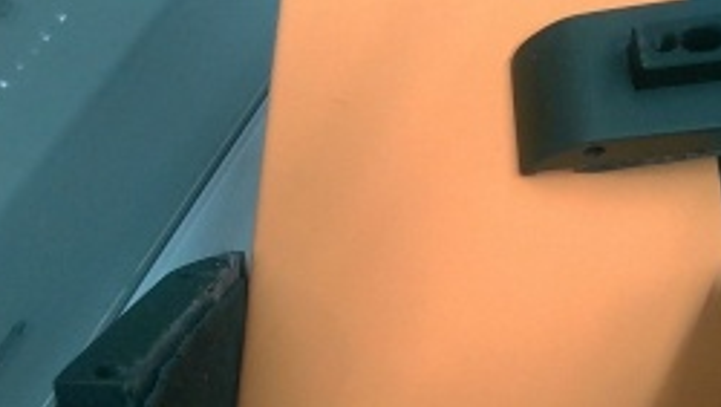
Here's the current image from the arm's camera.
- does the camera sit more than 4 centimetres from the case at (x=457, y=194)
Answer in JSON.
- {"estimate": true}
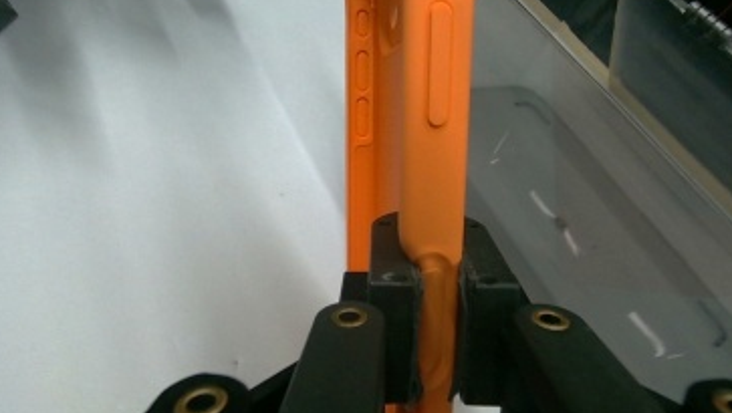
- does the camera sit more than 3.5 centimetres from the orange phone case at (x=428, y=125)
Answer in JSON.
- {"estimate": true}
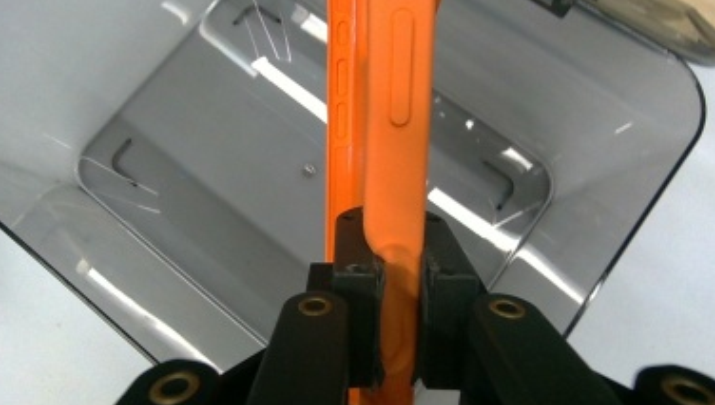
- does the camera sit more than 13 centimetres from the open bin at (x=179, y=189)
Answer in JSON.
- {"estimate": true}
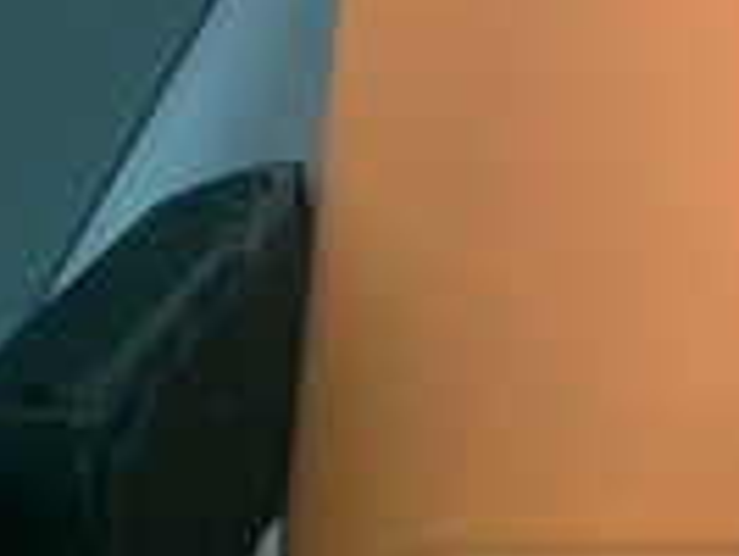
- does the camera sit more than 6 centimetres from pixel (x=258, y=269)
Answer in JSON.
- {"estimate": true}
